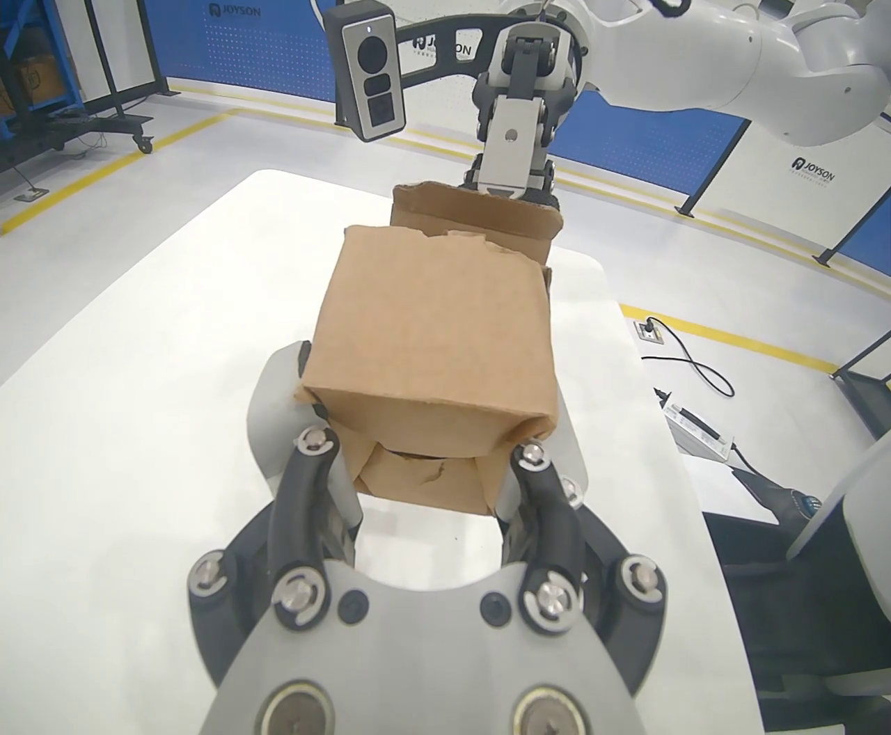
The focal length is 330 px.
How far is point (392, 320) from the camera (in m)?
0.10
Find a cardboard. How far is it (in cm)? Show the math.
Pixel: (431, 360)
Edge pixels: (318, 320), (553, 371)
Size in the image = sqrt((553 - 318)^2 + (371 - 320)^2) = 240 px
True size: about 7.3 cm
Distance from the camera = focal length * true size / size in the image = 330 * 7.3 / 240 = 10.0 cm
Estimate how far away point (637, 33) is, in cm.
20.7
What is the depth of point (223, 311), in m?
0.32
